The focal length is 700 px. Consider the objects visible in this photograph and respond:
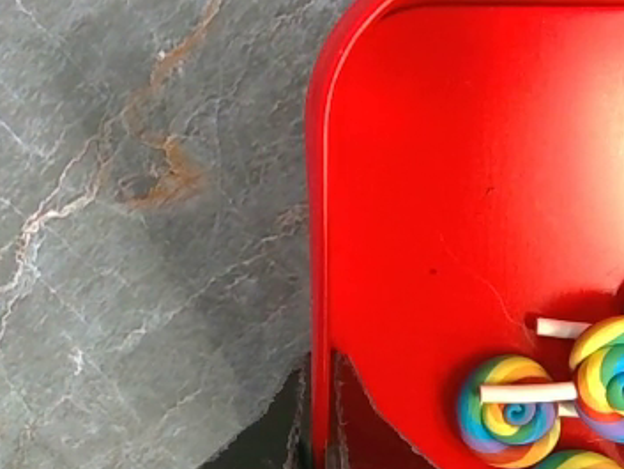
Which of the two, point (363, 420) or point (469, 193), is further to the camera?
point (469, 193)

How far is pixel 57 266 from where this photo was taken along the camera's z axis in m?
0.153

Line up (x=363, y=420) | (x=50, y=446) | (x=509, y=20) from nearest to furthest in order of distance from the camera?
(x=363, y=420) < (x=509, y=20) < (x=50, y=446)

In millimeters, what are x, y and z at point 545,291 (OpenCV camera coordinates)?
(49, 12, 144)

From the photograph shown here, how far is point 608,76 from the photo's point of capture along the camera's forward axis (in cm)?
13.6

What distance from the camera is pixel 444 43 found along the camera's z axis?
0.137 meters

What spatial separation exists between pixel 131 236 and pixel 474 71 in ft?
0.258

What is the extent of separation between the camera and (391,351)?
0.147m

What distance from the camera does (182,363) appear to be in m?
0.155

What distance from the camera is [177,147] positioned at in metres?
0.147

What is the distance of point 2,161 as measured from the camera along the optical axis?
149mm

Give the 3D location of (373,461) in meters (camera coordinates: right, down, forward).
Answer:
(0.008, 0.029, 0.087)

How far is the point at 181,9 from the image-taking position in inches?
5.57

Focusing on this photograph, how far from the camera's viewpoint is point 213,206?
0.487 ft

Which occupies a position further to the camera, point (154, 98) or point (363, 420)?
point (154, 98)

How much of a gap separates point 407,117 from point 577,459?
0.267ft

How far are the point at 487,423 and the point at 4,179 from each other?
0.377 ft

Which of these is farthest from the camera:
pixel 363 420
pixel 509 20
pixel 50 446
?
pixel 50 446

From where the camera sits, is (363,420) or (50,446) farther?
(50,446)

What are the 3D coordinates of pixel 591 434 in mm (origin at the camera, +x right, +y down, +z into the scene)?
(61, 44, 146)

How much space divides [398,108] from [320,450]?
74 millimetres
